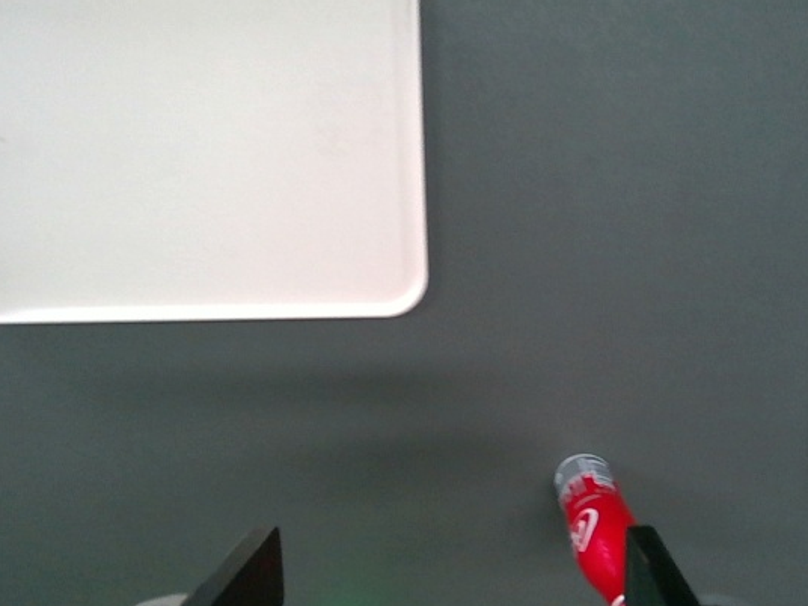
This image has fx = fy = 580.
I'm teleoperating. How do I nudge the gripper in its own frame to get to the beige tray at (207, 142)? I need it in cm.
19.4 cm to the left, 16.0 cm up and 28.9 cm forward
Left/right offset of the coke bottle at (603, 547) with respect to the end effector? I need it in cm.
9.0 cm to the right
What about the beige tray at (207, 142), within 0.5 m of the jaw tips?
Yep
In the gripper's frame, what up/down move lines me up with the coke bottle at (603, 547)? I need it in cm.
11.9 cm down
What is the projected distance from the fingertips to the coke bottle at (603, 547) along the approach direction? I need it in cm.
22.5 cm
